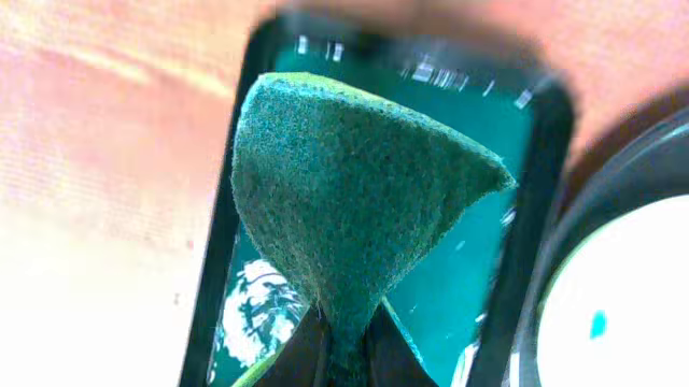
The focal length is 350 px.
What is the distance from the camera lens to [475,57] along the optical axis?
226mm

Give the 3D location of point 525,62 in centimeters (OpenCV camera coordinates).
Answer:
(11.7, -8.6, 22.7)

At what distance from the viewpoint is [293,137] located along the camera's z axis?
0.083 meters

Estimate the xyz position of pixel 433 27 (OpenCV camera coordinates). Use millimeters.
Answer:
(56, -108, 226)

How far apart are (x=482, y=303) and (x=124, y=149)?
261mm

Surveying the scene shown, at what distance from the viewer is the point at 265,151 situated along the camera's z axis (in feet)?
0.284

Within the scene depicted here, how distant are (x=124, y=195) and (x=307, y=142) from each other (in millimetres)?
207

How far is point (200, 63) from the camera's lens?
8.93 inches

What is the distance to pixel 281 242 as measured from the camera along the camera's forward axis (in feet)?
0.285

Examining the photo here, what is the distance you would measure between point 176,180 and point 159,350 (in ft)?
0.394

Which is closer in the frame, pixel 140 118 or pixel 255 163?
pixel 255 163

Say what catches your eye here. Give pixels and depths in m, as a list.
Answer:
- black tray (603, 184): 0.218 m
- dark green tray (490, 225): 0.231 m
- green sponge (345, 184): 0.078 m

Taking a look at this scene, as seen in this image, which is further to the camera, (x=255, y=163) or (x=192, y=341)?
(x=192, y=341)

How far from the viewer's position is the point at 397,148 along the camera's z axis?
0.079 m

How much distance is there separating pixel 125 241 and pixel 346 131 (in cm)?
22.2

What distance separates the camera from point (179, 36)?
22.5 centimetres

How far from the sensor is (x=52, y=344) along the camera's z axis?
240 millimetres
